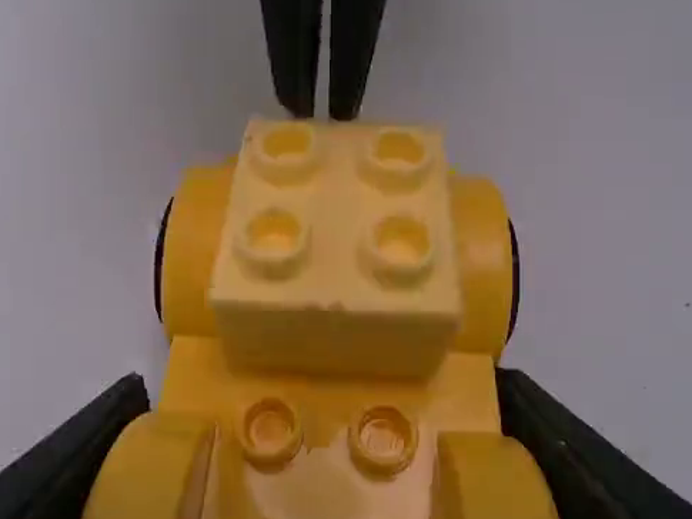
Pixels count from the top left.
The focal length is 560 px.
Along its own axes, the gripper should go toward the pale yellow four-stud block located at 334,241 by 0.2 cm to the right and 3.5 cm up.
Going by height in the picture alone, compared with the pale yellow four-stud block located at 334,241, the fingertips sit lower.
